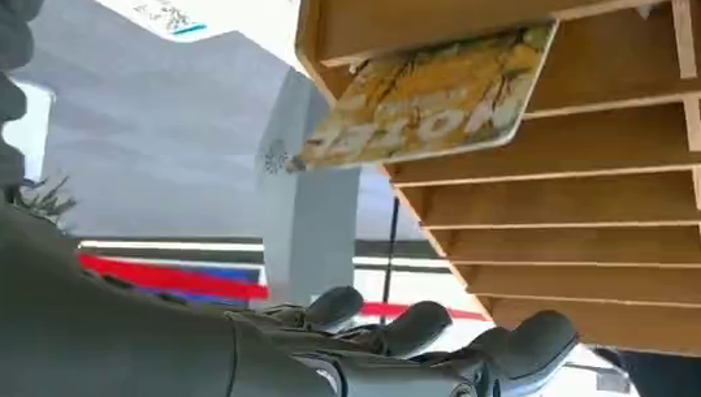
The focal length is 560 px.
**Question:** Depth ordering question: the spot at (x=273, y=220) in front of the yellow printed card @ (x=428, y=95) relative to the camera?
**Answer:** no

**Question:** Looking at this photo, what's the depth of the spot at (x=85, y=72) in feet?
**Answer:** 8.2 feet

**Question:** The spot at (x=51, y=99) or the spot at (x=697, y=342), farther from camera?
**Answer:** the spot at (x=51, y=99)

